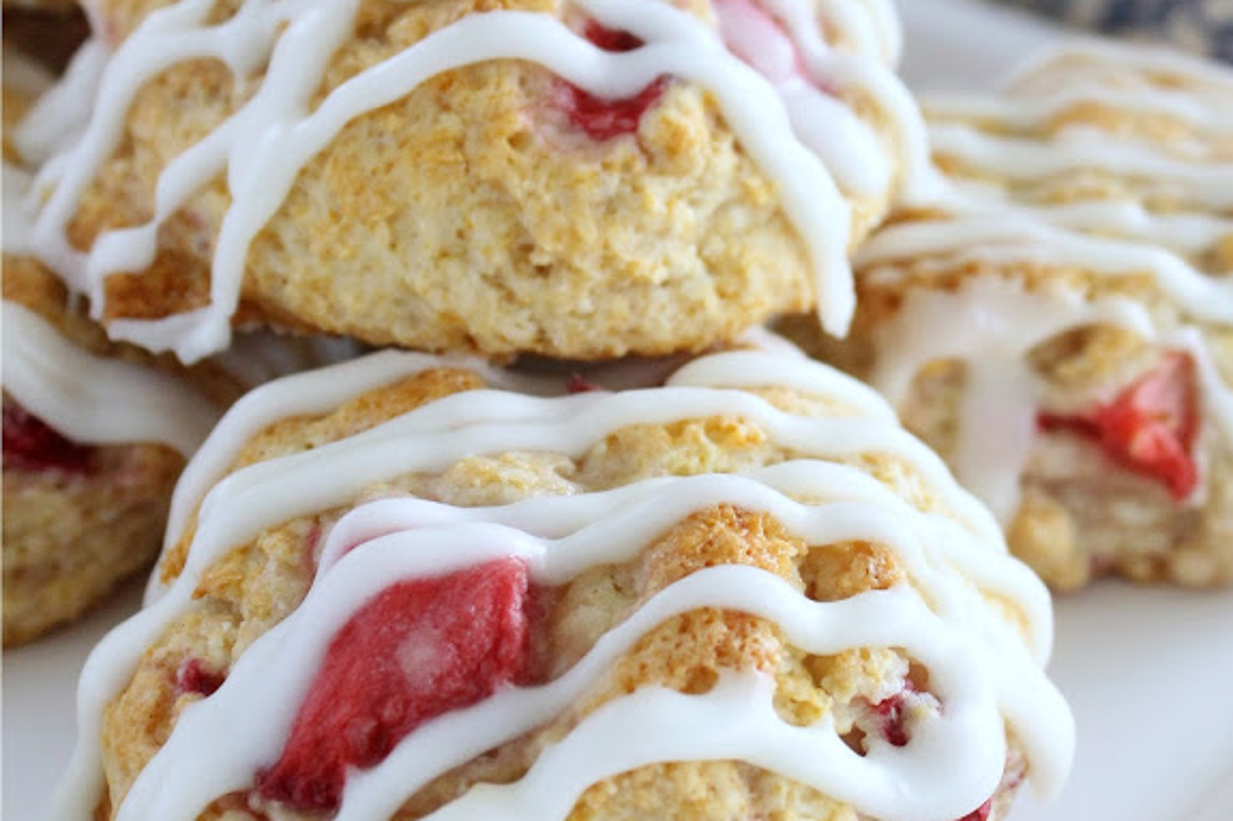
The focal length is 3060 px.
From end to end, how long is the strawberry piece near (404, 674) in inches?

Approx. 1.0 in.

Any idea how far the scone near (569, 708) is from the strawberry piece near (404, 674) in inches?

Approx. 0.5 in.

